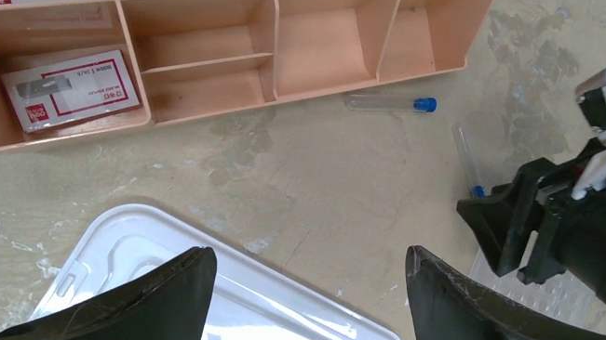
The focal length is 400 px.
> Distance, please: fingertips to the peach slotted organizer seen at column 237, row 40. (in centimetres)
Roughly 20.2 centimetres
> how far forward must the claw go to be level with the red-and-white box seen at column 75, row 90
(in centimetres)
Roughly 13.4 centimetres
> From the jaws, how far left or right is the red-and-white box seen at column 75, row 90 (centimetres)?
15.3 centimetres left
